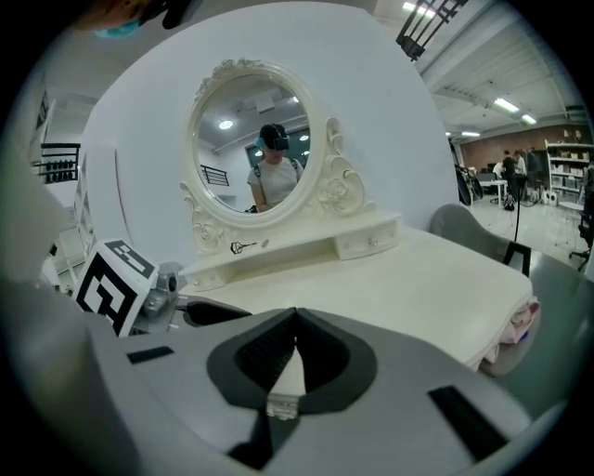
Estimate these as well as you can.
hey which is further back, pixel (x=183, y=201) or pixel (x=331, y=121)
pixel (x=183, y=201)

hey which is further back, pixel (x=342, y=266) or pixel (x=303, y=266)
pixel (x=303, y=266)

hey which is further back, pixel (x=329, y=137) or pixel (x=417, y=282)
pixel (x=329, y=137)

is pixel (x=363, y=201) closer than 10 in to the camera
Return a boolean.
false

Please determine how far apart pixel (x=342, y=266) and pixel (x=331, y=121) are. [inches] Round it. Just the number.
17

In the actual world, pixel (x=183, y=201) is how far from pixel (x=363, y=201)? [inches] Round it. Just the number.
29

